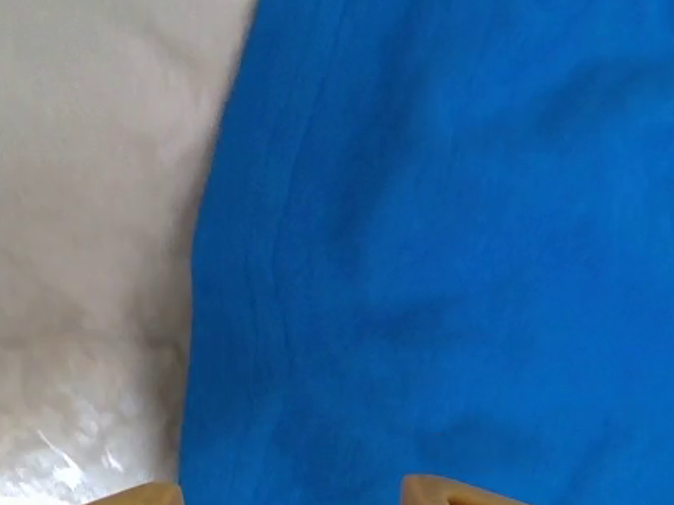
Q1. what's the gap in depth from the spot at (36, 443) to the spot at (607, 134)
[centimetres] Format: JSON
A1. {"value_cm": 5.8}

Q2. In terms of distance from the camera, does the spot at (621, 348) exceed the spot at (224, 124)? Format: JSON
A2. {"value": true}

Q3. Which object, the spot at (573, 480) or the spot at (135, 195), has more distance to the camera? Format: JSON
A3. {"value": "spot at (573, 480)"}

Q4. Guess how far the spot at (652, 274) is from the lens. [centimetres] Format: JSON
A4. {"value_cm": 18.5}

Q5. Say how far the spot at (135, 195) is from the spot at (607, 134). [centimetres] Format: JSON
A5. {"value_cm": 12.3}

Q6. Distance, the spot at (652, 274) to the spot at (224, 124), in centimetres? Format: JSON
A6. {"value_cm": 13.1}

